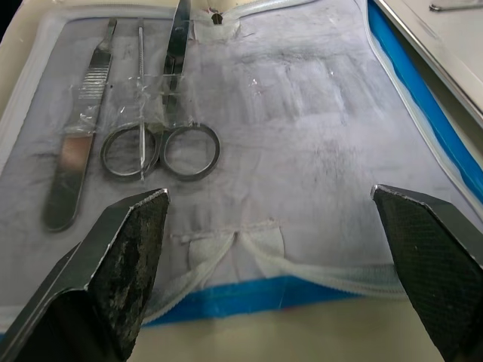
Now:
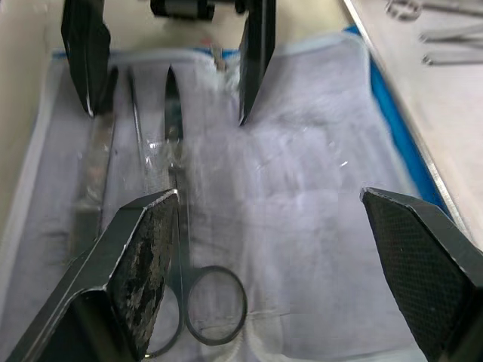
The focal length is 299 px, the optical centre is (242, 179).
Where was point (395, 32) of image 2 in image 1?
out of view
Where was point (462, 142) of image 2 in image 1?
out of view
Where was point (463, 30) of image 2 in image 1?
out of view
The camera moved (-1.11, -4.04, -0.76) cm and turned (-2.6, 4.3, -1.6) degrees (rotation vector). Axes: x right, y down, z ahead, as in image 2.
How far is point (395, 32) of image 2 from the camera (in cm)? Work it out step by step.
Match in image 1: out of view, so can't triangulate
Estimated depth ~ 22.3 cm
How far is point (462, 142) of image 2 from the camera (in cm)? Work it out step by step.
Match in image 1: out of view, so can't triangulate
Estimated depth ~ 17.5 cm
